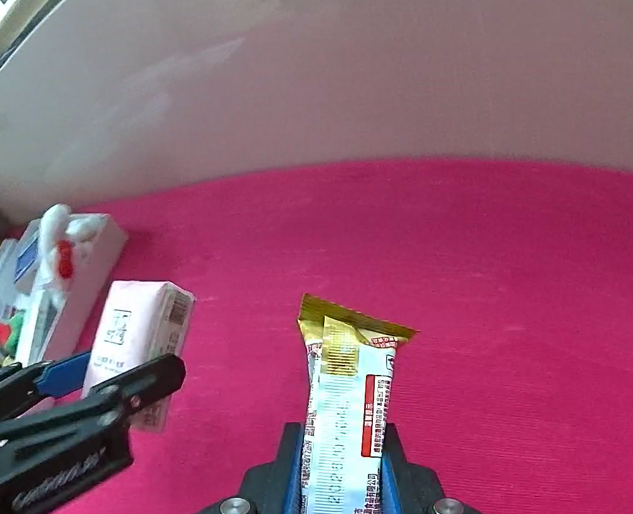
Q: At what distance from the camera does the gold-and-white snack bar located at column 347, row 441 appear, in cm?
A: 9.5 centimeters
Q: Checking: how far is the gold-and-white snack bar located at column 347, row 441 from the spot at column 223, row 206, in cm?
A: 30.8 centimeters
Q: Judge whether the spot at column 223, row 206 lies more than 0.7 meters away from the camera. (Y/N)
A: N
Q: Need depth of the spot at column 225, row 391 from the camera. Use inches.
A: 9.9 inches
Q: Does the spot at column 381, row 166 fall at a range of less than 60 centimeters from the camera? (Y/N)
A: Y
